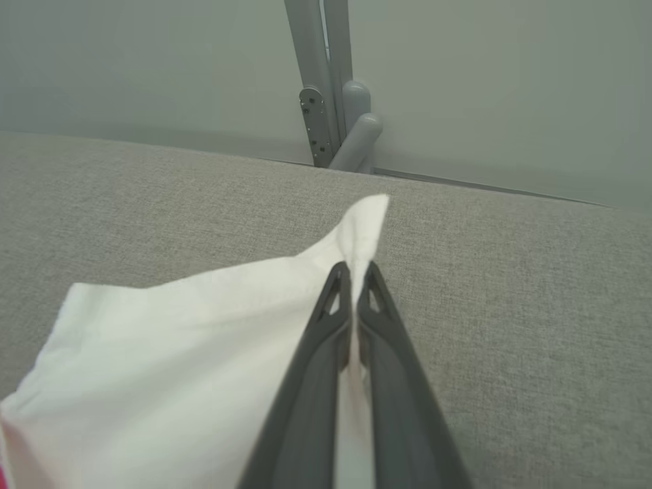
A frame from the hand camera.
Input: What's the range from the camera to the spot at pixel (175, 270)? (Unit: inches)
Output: It's roughly 7.1 inches from the lens.
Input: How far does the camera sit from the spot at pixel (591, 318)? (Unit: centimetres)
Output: Its depth is about 14.2 centimetres.
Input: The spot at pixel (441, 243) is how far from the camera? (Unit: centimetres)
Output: I'd say 17.5 centimetres.
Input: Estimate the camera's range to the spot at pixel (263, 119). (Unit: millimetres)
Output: 509 millimetres.
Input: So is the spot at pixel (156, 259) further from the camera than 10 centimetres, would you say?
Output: yep
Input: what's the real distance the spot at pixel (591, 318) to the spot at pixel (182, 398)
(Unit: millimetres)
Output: Roughly 183 millimetres in a straight line.
